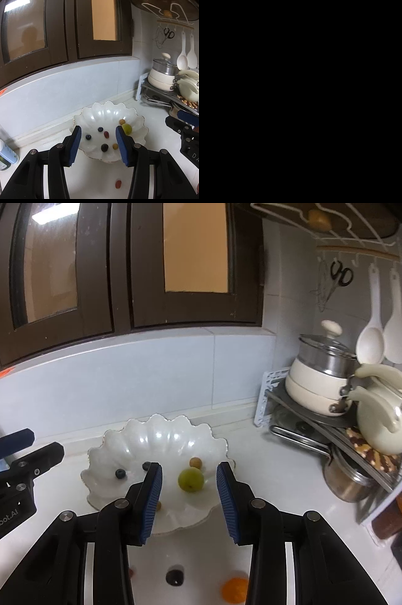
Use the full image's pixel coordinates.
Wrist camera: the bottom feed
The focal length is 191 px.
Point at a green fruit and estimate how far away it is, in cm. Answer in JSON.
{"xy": [190, 479], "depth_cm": 32.5}
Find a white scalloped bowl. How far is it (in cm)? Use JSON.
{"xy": [161, 432], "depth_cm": 44.2}
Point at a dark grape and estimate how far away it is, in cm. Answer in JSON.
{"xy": [175, 576], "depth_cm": 20.1}
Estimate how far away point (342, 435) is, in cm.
28.5
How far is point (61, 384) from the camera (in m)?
0.341
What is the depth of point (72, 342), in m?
0.359
